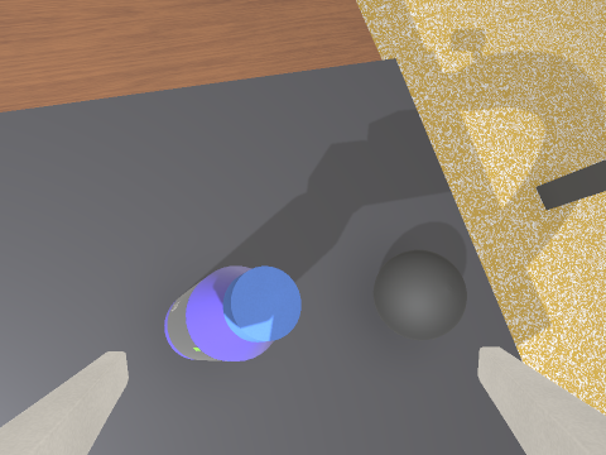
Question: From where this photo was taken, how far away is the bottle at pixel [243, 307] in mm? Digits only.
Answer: 179

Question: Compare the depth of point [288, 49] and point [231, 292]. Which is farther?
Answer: point [288, 49]

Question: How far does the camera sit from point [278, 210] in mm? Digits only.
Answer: 355

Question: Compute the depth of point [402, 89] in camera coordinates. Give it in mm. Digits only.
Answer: 440

